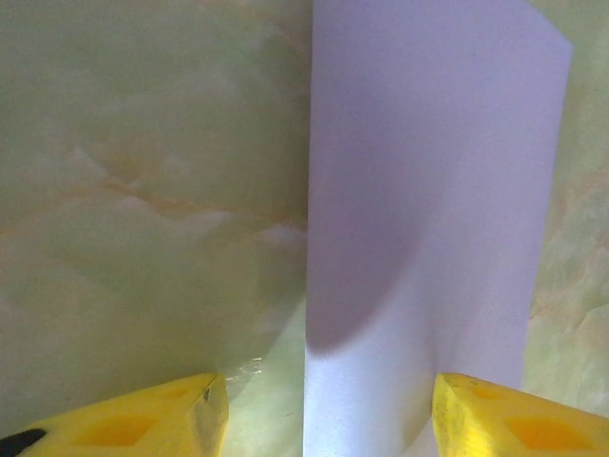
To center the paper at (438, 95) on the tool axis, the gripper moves 2.7 cm right and 5.6 cm up.
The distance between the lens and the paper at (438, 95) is 9.9 cm.
